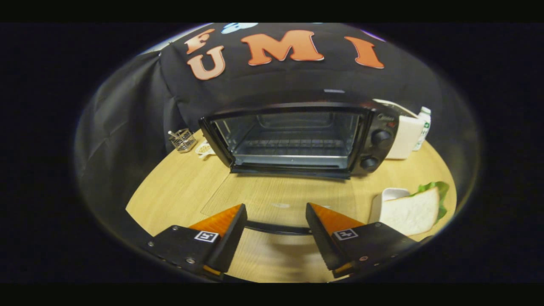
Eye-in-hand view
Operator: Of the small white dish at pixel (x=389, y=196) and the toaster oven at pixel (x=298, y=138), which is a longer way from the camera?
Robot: The toaster oven
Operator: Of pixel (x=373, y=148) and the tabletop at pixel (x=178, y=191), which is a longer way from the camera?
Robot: The tabletop at pixel (x=178, y=191)
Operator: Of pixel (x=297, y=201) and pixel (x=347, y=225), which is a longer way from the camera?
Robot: Pixel (x=297, y=201)
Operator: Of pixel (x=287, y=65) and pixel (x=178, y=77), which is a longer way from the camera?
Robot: Pixel (x=178, y=77)
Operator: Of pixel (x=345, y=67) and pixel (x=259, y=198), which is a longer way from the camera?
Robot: Pixel (x=345, y=67)
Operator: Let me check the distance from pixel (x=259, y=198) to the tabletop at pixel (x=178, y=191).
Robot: 0.314 m
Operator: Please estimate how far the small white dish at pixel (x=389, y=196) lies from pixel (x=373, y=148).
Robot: 0.121 m
